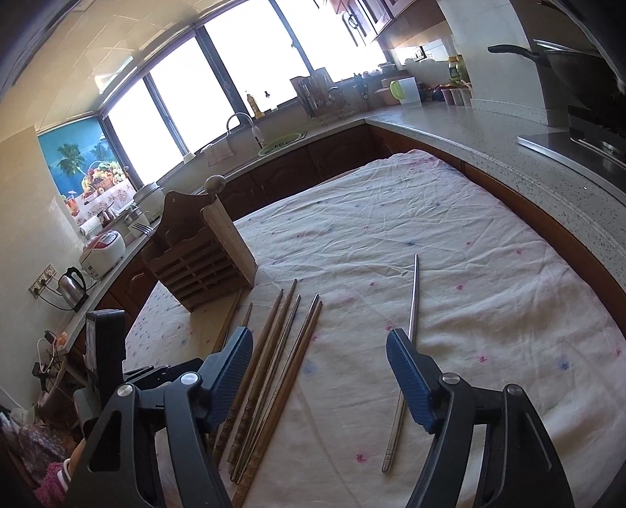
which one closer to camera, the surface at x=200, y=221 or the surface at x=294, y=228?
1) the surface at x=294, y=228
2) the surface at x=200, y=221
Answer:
2) the surface at x=200, y=221
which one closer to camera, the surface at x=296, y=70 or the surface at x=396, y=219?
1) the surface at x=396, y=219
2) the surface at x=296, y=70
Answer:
1) the surface at x=396, y=219
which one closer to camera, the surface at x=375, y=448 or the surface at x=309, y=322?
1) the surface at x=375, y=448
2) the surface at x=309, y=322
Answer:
1) the surface at x=375, y=448
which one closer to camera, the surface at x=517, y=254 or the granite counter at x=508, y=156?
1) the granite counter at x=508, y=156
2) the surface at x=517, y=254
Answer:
2) the surface at x=517, y=254
